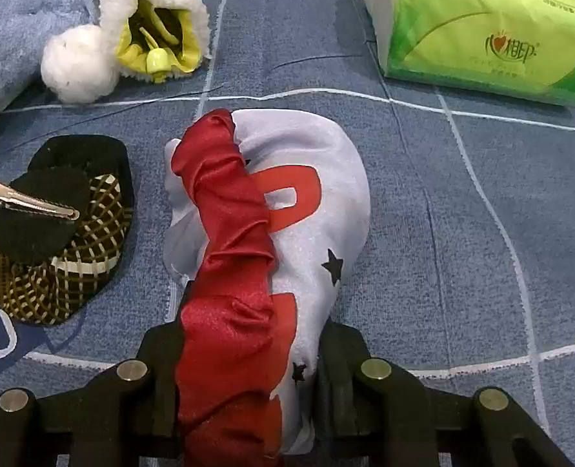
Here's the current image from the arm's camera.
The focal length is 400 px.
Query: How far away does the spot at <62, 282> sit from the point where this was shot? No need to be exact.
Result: About 0.13 m from the camera.
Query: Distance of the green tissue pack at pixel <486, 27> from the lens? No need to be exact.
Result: The depth is 0.18 m.
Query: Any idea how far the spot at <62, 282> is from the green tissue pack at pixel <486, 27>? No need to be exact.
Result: It's about 0.24 m.
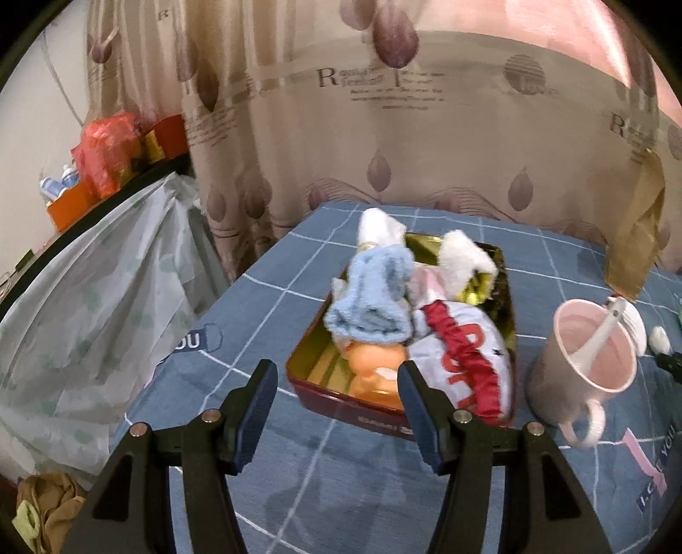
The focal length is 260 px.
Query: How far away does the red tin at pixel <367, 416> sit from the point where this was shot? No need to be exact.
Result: About 0.18 m from the camera.
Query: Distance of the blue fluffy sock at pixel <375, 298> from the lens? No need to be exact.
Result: The depth is 0.19 m.
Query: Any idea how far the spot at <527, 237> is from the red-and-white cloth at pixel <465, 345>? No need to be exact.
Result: It's about 0.34 m.
